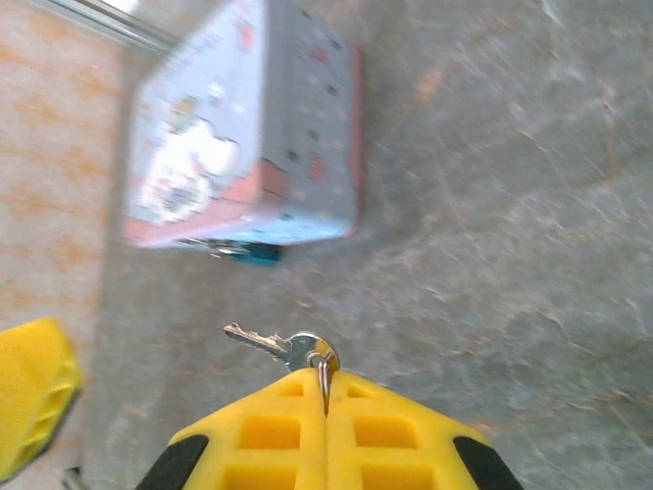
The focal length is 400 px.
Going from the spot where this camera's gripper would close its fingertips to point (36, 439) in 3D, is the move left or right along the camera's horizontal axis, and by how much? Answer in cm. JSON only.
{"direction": "left", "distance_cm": 11.5}

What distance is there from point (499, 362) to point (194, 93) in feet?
0.724

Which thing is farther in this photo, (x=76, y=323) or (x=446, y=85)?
(x=76, y=323)

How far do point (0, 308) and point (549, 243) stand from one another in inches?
26.88

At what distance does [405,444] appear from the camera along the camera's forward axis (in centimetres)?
7.3

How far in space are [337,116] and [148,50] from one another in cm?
45.8

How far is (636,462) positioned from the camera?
13.3 cm

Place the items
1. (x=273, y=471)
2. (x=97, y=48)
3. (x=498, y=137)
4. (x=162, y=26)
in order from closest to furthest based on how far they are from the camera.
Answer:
(x=273, y=471) → (x=498, y=137) → (x=162, y=26) → (x=97, y=48)

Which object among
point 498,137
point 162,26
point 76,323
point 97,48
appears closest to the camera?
point 498,137

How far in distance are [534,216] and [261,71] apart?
5.50 inches

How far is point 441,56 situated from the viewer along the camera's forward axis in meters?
0.208

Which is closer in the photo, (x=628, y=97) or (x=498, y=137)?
(x=628, y=97)

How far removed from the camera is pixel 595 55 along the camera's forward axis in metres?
0.157

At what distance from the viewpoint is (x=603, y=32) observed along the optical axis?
0.510 feet

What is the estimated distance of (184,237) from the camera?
0.236 m

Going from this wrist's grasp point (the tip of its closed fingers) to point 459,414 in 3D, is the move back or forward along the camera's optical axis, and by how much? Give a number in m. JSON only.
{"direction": "forward", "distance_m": 0.085}

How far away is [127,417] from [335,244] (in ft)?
1.198

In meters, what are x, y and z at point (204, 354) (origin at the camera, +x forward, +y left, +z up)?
(0.342, 0.108, -0.097)

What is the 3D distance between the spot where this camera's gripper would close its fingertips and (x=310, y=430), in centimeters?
2.7

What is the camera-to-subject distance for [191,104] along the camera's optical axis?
240 mm

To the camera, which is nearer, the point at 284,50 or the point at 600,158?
the point at 600,158

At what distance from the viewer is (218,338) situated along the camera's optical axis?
329mm

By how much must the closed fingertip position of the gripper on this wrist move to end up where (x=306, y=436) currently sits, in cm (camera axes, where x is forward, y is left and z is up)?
(-2.8, 0.4, 0.3)

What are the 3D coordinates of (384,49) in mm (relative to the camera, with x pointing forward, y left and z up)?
(237, -32, 114)

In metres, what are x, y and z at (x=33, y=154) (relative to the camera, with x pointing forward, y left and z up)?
(0.595, 0.448, 0.131)

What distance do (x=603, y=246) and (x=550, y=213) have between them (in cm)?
2.3

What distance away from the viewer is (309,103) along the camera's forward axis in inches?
8.26
